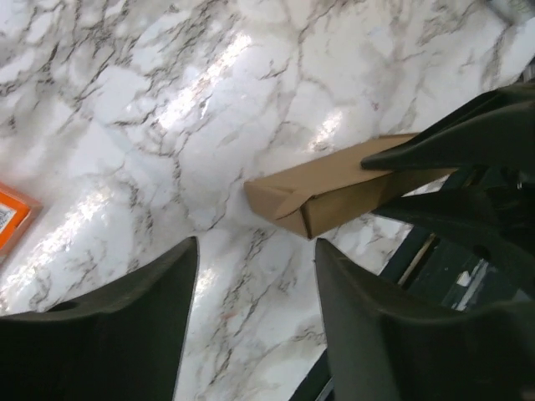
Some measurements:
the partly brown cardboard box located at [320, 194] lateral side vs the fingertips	right
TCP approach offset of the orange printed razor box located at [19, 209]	4 centimetres
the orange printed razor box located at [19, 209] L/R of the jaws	left
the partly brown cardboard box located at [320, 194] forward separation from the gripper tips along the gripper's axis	3 centimetres
